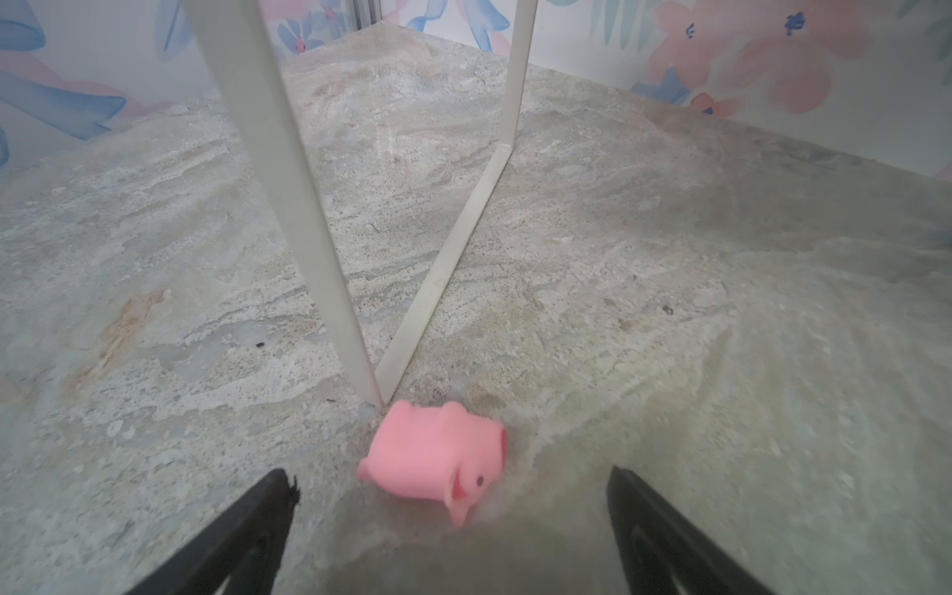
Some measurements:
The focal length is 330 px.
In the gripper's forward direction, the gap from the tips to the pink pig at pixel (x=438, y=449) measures 1.2 centimeters.
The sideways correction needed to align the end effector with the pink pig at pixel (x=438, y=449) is 0.3 centimeters left.
